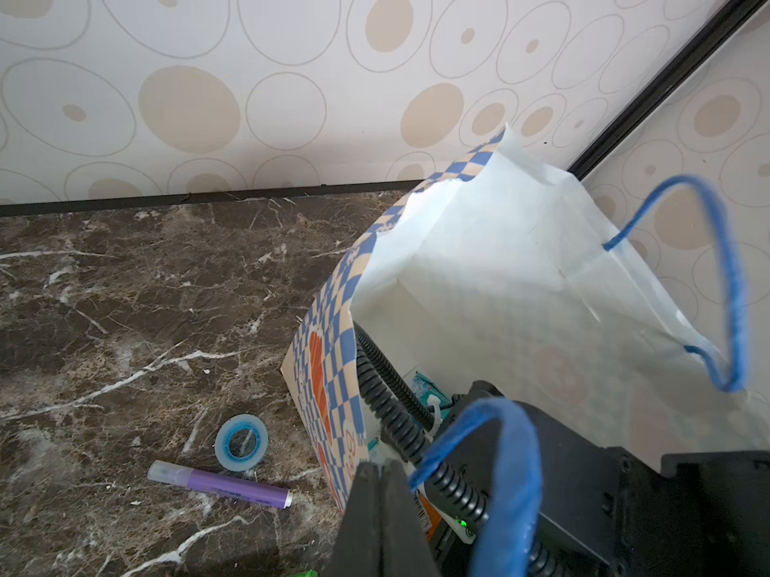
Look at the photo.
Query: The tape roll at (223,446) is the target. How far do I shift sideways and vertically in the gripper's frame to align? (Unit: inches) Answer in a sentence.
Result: To line the gripper up with the tape roll at (223,446) in its own frame, it should move 6.0 inches left and 7.2 inches down.
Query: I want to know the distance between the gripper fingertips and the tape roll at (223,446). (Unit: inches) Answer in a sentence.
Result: The tape roll at (223,446) lies roughly 11.2 inches from the fingertips.
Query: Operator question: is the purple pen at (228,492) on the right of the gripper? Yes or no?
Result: No
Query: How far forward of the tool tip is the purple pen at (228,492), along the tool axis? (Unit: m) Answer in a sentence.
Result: In the pointing direction, the distance still to close between the jaws and the purple pen at (228,492) is 0.134 meters.
